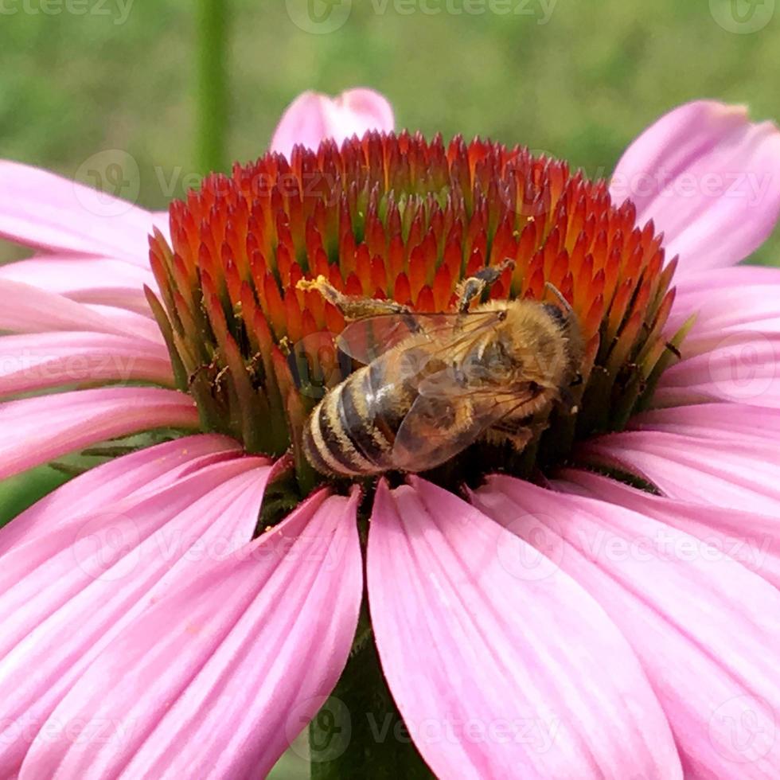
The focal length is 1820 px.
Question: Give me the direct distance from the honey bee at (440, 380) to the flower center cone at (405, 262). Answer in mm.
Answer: Roughly 7 mm.

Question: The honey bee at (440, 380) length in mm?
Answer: Best guess, 13 mm.

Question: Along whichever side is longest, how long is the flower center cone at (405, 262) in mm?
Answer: About 26 mm.

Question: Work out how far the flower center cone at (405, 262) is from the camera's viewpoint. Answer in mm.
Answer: 88 mm from the camera.

